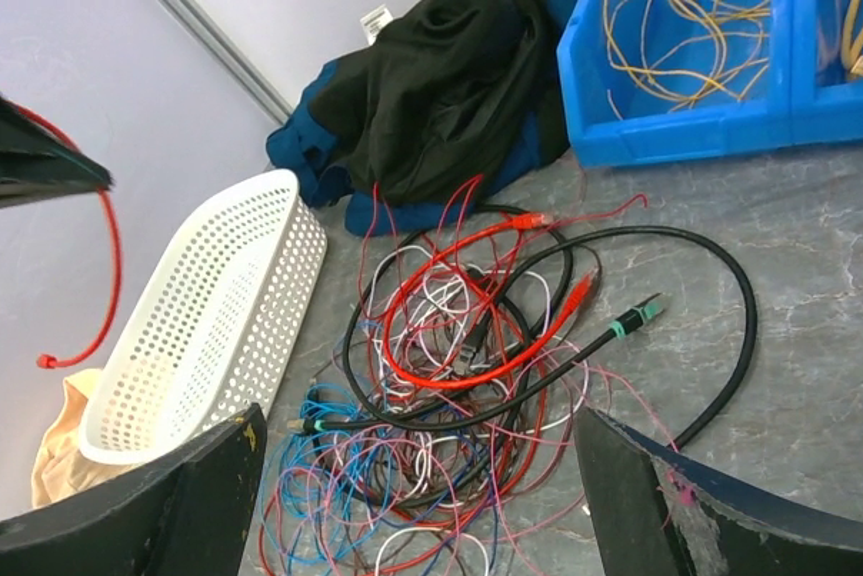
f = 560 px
| the blue bin @ (x=650, y=135) lateral offset from jaws | 16.9 centimetres right. |
| approach-axis distance from the jaw tips to the blue bin @ (x=650, y=135) | 30.2 centimetres. |
